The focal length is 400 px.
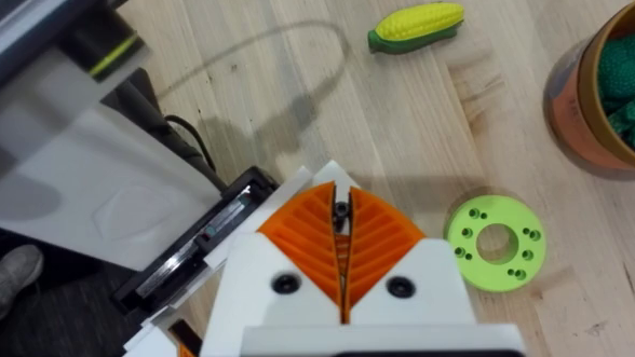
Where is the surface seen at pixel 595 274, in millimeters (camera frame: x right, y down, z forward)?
(239, 83, 331)

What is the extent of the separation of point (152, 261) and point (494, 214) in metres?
0.261

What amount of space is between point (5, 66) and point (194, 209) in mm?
105

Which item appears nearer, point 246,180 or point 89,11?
point 89,11

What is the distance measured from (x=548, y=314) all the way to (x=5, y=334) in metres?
1.563

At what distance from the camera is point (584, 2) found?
32.2 centimetres

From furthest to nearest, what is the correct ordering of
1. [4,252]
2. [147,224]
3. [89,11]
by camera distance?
[4,252] → [147,224] → [89,11]

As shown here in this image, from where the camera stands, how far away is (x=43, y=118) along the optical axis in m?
0.136

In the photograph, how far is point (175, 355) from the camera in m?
0.219

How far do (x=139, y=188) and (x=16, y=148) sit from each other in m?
0.049

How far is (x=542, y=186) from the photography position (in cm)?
33.4

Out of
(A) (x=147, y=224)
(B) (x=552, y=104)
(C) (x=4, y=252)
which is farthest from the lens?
(C) (x=4, y=252)

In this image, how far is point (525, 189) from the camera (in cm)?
33.6

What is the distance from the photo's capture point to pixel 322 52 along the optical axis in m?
0.349

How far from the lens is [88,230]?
0.176m

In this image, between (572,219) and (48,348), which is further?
(48,348)

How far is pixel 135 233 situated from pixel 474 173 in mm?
270

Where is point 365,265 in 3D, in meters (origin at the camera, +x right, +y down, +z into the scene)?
(0.015, 0.028, 0.124)

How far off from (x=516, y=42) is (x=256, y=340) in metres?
0.337

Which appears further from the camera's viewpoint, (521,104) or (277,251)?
(521,104)

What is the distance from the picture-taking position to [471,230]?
328 mm

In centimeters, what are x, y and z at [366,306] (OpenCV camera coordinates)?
(1.4, 3.5, 10.8)

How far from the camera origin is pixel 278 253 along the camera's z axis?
126 millimetres
